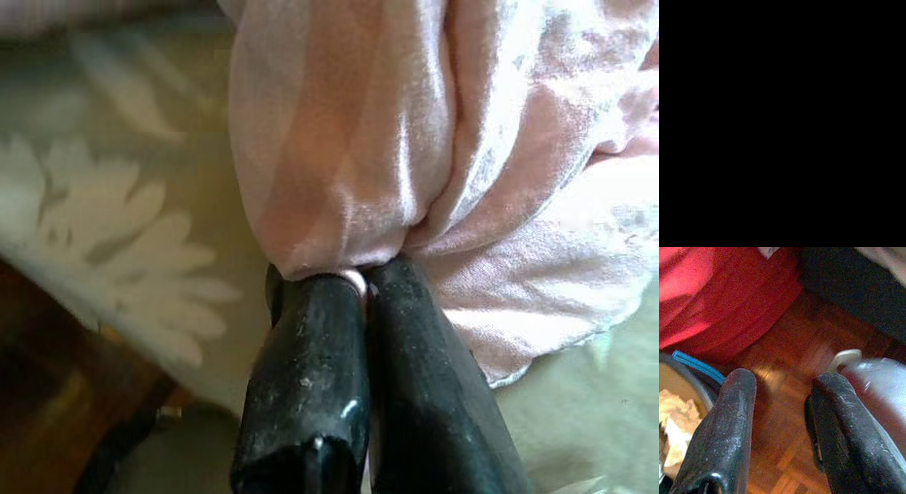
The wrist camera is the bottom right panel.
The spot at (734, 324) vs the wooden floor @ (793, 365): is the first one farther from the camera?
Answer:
No.
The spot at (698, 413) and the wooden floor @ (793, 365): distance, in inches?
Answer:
Roughly 10.8 in.
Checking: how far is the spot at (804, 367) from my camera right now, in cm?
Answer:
Roughly 54.1 cm.
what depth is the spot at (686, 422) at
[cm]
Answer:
Roughly 34.7 cm.
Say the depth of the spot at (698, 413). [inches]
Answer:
Roughly 13.8 in.
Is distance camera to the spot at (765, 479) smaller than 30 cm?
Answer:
No.
